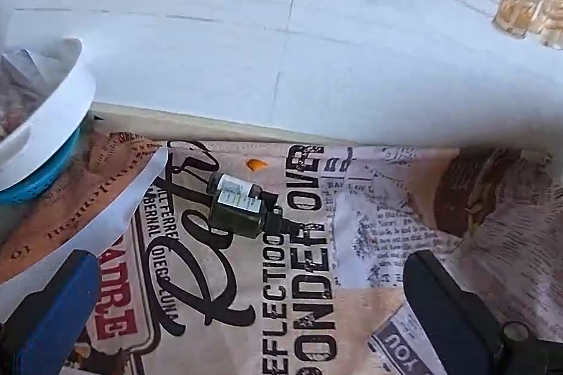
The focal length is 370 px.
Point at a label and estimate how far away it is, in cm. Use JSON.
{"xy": [226, 198], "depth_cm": 33.5}
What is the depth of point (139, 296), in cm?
29.1
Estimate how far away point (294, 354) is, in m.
0.268
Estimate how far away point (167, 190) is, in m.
0.376
